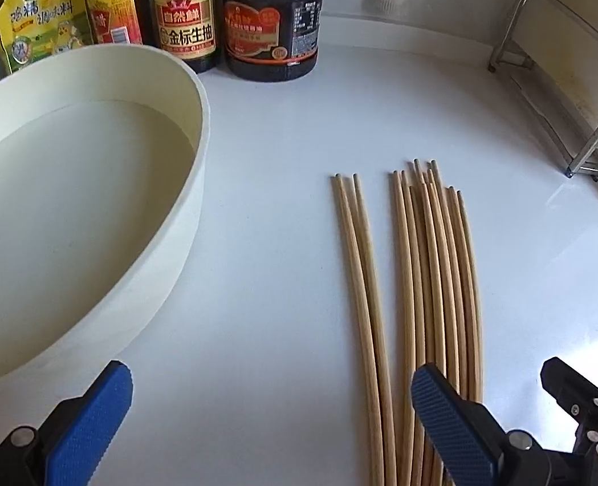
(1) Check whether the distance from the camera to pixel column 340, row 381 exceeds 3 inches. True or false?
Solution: True
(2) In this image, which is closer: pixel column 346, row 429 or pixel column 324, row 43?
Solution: pixel column 346, row 429
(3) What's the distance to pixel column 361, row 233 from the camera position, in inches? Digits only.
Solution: 9.7
